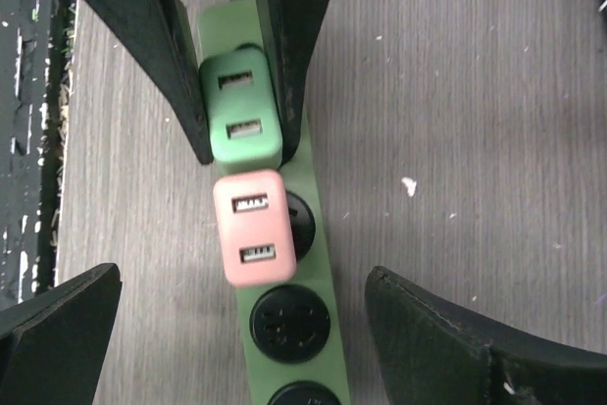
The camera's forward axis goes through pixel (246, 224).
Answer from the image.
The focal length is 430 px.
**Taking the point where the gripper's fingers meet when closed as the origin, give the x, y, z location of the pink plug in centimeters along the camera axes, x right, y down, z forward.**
(0.4, -2.9, 0.0)

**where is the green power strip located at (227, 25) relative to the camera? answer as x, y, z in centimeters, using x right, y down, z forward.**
(-1.0, -9.6, 20.3)

